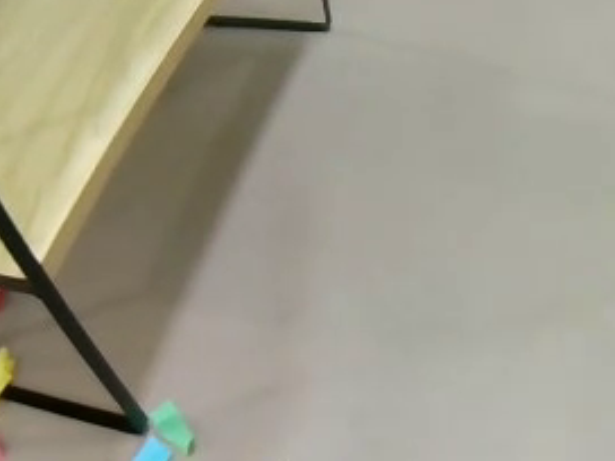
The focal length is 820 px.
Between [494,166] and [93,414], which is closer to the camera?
[93,414]

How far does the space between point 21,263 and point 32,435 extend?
7.66 inches

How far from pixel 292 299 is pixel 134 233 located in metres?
0.142

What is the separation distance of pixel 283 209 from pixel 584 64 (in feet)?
0.906

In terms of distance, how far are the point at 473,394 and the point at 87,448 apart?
0.803 feet

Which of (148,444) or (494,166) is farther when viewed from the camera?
(494,166)

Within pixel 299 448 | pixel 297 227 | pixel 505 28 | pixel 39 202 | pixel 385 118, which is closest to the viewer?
pixel 39 202

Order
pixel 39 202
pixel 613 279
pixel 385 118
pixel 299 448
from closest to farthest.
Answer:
1. pixel 39 202
2. pixel 299 448
3. pixel 613 279
4. pixel 385 118

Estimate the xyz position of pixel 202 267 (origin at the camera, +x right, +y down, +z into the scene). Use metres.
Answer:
(-0.074, 0.026, 0.576)

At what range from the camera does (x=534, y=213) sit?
0.554 m

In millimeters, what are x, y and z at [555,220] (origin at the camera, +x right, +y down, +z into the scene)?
(169, -7, 547)

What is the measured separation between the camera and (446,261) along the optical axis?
54.1 cm

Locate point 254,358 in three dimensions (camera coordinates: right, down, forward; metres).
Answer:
(-0.035, 0.081, 0.520)

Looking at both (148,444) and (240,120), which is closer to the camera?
(148,444)

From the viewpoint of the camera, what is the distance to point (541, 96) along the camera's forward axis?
62.7 cm

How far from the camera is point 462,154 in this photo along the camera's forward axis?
601 millimetres

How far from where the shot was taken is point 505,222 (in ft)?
1.814

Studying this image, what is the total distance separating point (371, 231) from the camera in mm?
570

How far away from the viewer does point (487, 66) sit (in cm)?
65.8

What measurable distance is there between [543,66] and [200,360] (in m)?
0.364

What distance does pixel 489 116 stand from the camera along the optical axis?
0.622 metres

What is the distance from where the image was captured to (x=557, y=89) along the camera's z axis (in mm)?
629

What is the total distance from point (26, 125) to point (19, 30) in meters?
0.103
